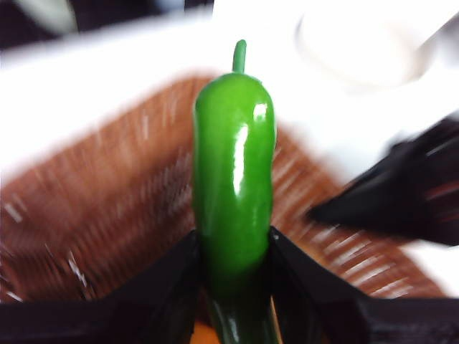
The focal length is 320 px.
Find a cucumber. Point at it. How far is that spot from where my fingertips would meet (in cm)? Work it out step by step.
Where the fingertips would meet: pixel (234, 238), depth ~ 13.3 cm
Cucumber: pixel (234, 193), depth ~ 10.7 cm
Ahead = object depth - fingertip depth = 10.7 - 13.3 = -2.6 cm
Right of the fingertips ~ 0.0 cm
Down from the fingertips ~ -2.0 cm
Total distance = sqrt(ahead**2 + right**2 + down**2) = sqrt((-2.6)**2 + 0.0**2 + (-2.0)**2) = 3.3 cm
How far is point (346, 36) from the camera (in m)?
0.55
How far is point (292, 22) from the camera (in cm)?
56.2
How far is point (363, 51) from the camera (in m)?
0.54
